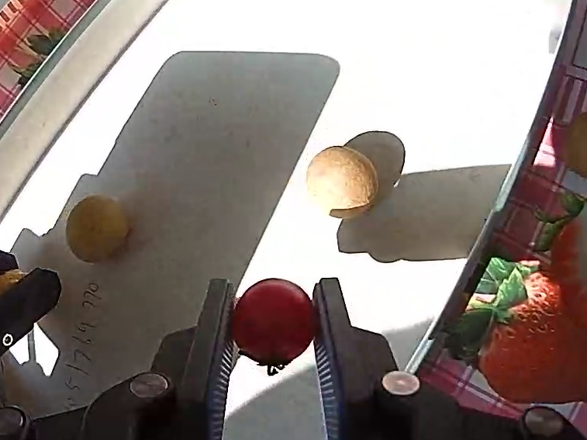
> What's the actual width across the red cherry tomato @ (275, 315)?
0.8 in
